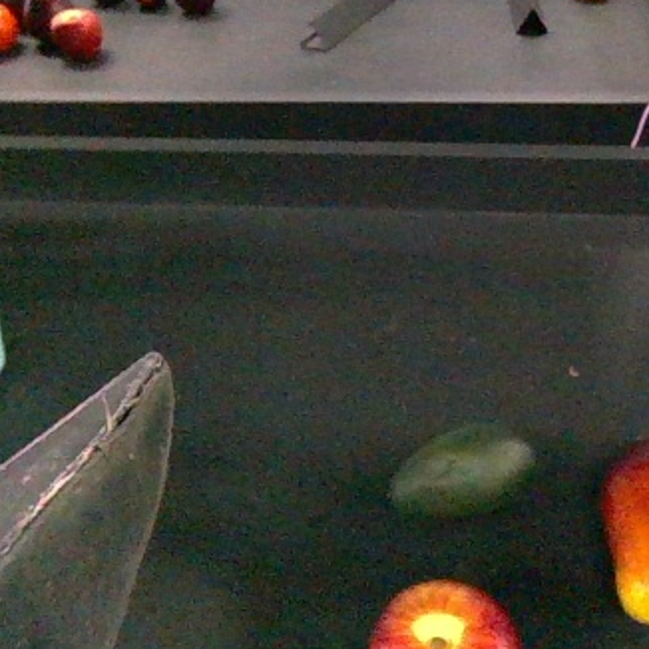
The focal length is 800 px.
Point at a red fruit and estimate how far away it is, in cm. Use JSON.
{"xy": [442, 630], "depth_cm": 40.9}
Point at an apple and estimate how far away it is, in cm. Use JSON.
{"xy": [76, 26], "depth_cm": 118.5}
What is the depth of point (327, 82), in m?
1.096
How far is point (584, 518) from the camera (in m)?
0.524
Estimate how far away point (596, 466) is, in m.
0.560
